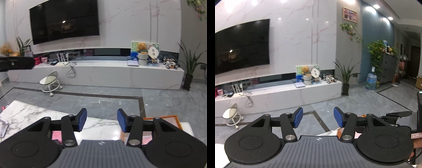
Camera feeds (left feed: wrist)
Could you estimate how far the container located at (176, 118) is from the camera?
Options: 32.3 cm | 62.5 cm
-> 32.3 cm
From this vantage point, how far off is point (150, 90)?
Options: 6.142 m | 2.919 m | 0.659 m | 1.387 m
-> 1.387 m
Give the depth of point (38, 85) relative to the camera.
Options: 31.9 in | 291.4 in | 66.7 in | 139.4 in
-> 66.7 in
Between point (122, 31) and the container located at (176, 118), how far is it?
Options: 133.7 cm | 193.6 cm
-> 133.7 cm
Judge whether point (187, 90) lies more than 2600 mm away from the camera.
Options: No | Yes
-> No
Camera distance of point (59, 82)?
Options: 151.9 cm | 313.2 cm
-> 151.9 cm
